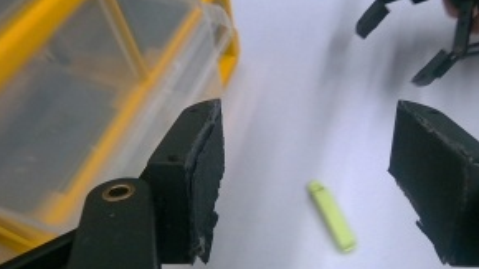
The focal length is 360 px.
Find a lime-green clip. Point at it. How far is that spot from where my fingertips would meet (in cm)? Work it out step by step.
Where the fingertips would meet: pixel (308, 127), depth ≈ 11.4 cm
Lime-green clip: pixel (344, 238), depth ≈ 29.8 cm
Ahead = object depth − fingertip depth = 29.8 − 11.4 = 18.4 cm
Right of the fingertips ≈ 4.6 cm
Down from the fingertips ≈ 10.4 cm
Straight-line distance = √(ahead² + right² + down²) = √(18.4² + 4.6² + 10.4²) = 21.6 cm
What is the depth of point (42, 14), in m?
0.16
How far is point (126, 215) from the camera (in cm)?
6.1
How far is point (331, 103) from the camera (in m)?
0.39
